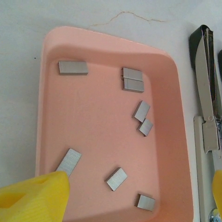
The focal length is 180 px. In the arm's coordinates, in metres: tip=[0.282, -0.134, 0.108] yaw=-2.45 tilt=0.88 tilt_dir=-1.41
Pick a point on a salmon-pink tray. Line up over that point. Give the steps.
Salmon-pink tray: at (184, 140)
Going straight down, the gripper lands at: (89, 173)
Offset right in the image ≈ 0.081 m
Offset up in the image ≈ 0.030 m
Image right, in the arm's axes = (cos(yaw), sin(yaw)) = (cos(-2.45), sin(-2.45)) = (-0.770, -0.638)
Image up, in the arm's axes = (-sin(yaw), cos(yaw)) = (0.638, -0.770)
Move = offset right × image right + offset up × image up = 0.081 × (-0.770, -0.638) + 0.030 × (0.638, -0.770) = (-0.043, -0.075) m
Goal = tip + move = (0.282, -0.134) + (-0.043, -0.075) = (0.239, -0.209) m
Distance to move = √((-0.043)² + (-0.075)²) = 0.086 m
Lined up to begin with (within 0.02 m)? 0.086 ≥ 0.02, so no
